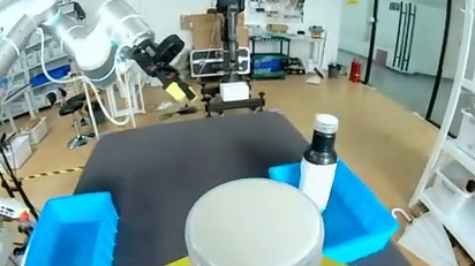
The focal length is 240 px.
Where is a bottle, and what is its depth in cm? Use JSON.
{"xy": [321, 158], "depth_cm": 41.1}
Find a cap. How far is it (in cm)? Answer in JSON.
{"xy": [254, 235], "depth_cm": 7.2}
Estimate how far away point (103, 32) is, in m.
0.447
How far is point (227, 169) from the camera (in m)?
0.608
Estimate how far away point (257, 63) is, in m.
3.921
